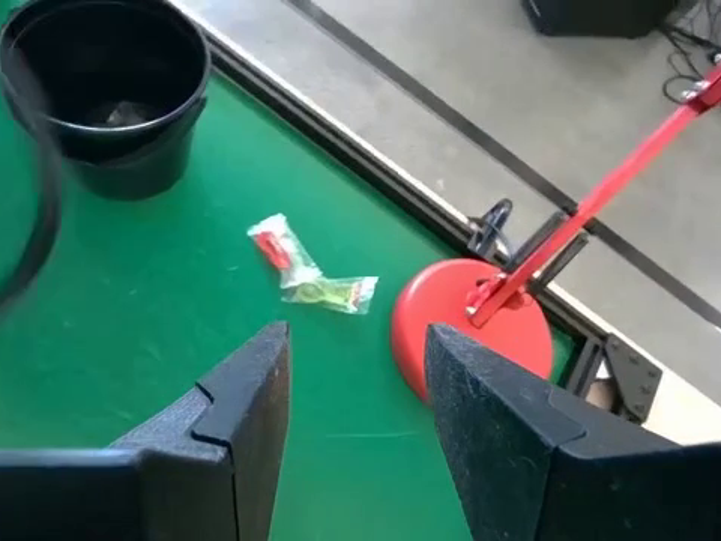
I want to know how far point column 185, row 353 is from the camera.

About 38.2 cm.

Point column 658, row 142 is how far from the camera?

About 36.7 cm.

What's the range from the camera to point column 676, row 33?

About 233.0 cm.

